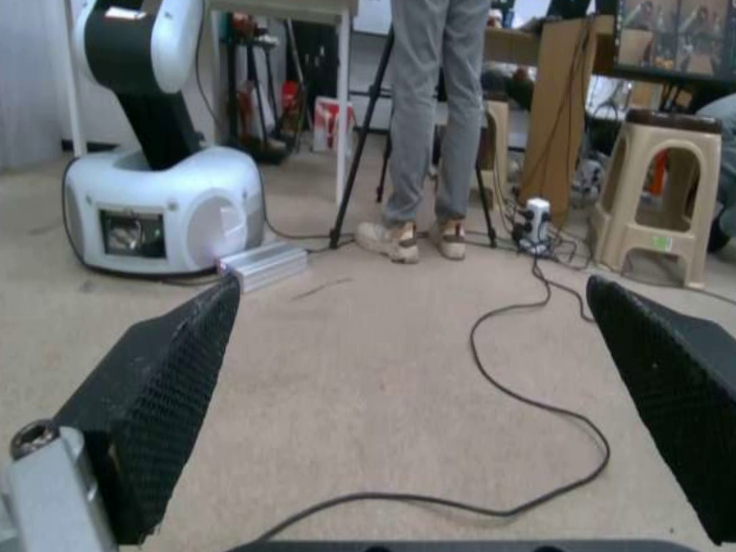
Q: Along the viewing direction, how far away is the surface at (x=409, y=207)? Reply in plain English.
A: It's 133.3 centimetres away.
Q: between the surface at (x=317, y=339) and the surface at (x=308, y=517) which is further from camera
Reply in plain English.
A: The surface at (x=317, y=339).
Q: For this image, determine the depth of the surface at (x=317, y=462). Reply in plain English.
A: I'd say 67.8 centimetres.
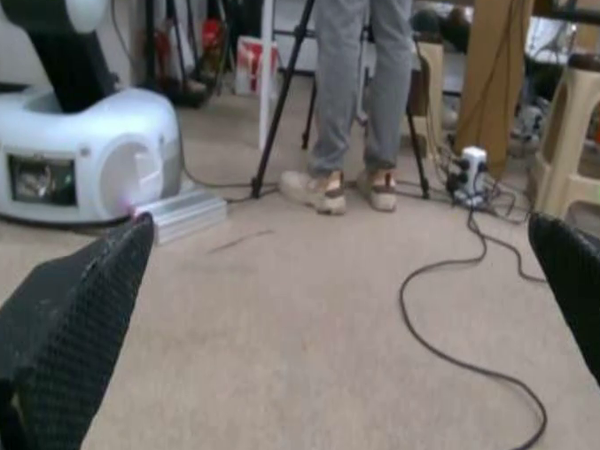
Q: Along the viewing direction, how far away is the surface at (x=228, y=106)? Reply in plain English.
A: It's 229.0 centimetres away.
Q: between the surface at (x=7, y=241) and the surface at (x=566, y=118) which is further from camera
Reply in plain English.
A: The surface at (x=566, y=118).
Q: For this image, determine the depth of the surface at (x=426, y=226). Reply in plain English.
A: I'd say 139.0 centimetres.
